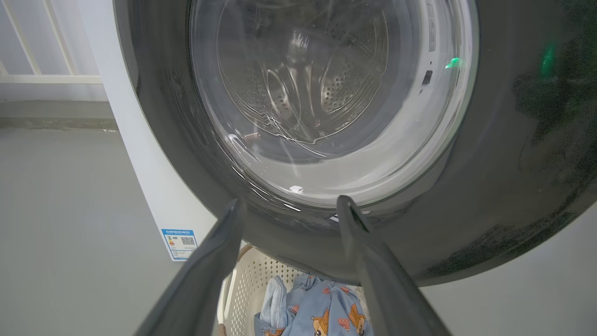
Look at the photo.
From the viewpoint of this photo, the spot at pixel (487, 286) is 21.3 inches away.
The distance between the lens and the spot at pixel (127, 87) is 12.3 inches.
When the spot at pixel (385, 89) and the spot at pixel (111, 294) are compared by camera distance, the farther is the spot at pixel (111, 294).
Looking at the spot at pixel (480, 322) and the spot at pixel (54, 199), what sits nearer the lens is the spot at pixel (480, 322).
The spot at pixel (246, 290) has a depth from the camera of 17.6 inches.
